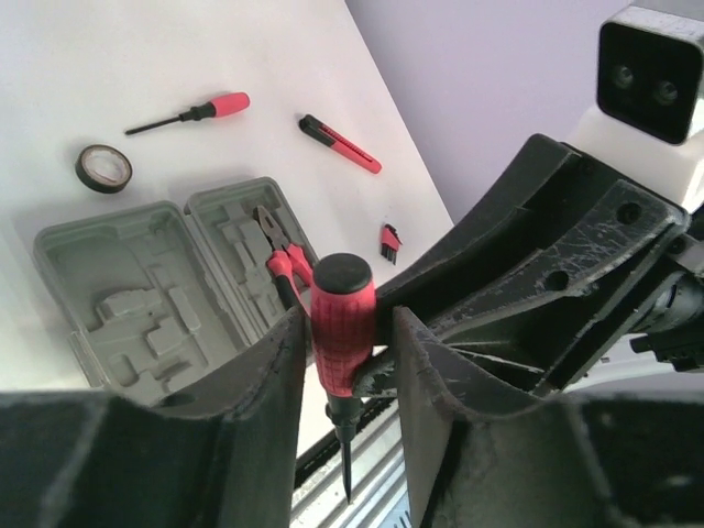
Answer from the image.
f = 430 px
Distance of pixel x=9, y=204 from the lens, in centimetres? approx. 31.9 centimetres
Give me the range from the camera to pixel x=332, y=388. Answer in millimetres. approx. 156 millimetres
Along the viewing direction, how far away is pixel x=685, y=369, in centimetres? approx. 25.0 centimetres
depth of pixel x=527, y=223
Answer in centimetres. approx. 17.2 centimetres
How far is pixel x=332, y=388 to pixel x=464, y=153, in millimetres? approx. 747 millimetres
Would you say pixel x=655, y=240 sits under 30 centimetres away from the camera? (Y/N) Y
